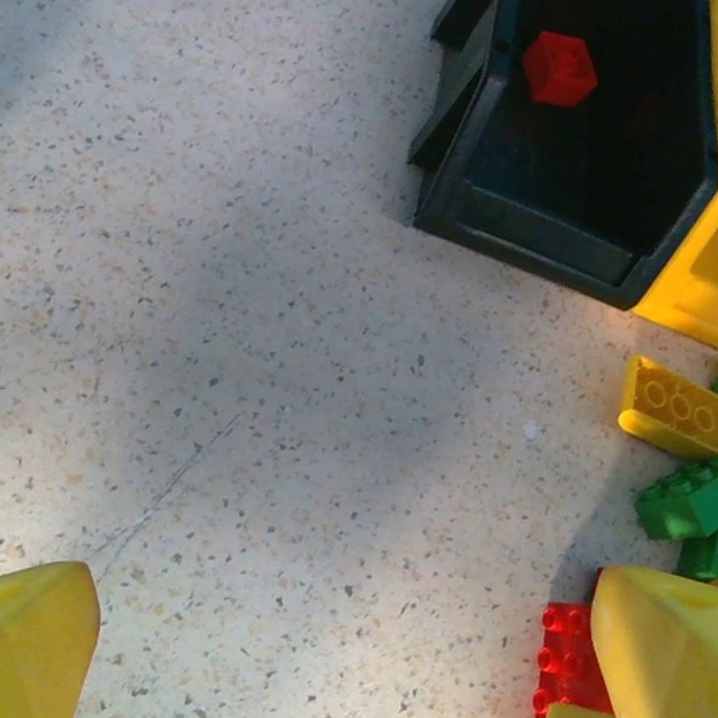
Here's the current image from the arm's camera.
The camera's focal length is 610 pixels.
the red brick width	0.039 meters
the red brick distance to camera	0.340 meters
